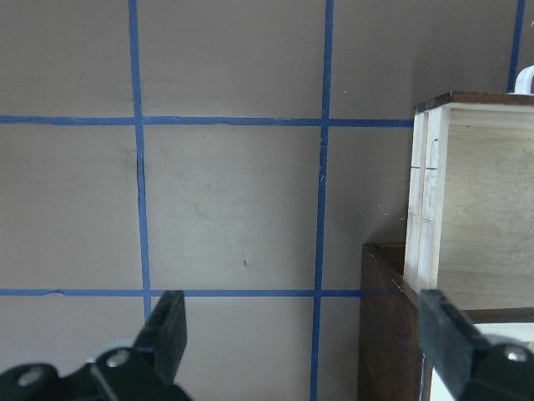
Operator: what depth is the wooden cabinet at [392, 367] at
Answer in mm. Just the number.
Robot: 409
